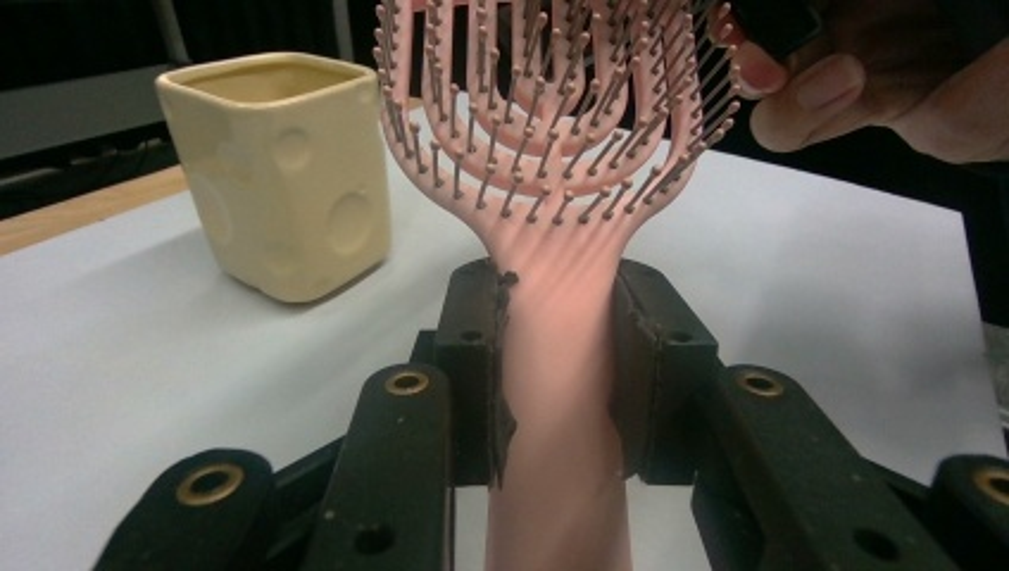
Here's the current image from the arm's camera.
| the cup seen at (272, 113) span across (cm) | 9.7 |
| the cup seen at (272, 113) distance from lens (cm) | 21.4 |
